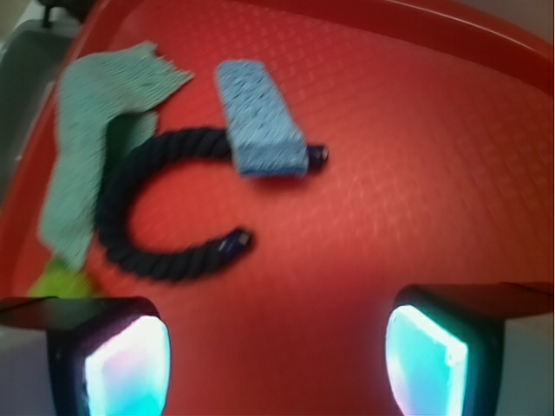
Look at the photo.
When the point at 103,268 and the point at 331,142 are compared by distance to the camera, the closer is the point at 331,142.
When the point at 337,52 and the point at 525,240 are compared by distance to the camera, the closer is the point at 525,240.
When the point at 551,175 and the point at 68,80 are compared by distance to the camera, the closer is the point at 551,175.
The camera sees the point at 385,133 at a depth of 13.8 cm.
